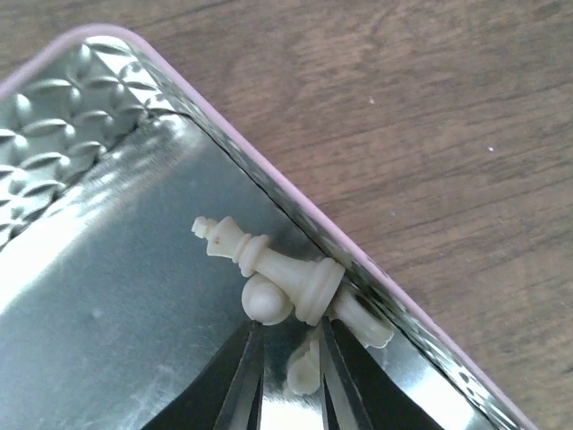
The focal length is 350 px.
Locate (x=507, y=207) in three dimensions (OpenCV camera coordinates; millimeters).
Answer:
(76, -3, 118)

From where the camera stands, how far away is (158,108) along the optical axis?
115mm

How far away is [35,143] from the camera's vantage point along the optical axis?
8.8 centimetres

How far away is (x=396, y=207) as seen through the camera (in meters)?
0.118

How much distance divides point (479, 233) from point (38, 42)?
0.553ft

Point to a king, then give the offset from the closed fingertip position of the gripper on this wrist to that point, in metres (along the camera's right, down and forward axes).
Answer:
[269, 264], offset (-0.006, -0.020, 0.005)

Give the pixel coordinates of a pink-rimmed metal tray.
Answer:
(89, 269)

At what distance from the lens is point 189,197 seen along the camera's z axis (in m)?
0.115

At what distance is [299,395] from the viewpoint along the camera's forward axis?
0.107 metres

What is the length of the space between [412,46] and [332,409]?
0.395 ft

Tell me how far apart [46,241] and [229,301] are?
0.208 ft

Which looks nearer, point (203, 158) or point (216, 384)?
point (216, 384)

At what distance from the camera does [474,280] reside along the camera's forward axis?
4.54 inches

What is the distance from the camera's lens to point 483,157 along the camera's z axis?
0.120 metres

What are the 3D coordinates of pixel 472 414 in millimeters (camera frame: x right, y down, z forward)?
(59, 63, 109)

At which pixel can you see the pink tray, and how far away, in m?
[269, 186], 0.106 m

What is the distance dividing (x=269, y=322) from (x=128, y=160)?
0.230ft

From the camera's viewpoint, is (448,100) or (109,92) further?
(448,100)

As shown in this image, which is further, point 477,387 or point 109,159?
point 109,159

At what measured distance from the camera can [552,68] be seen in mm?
125
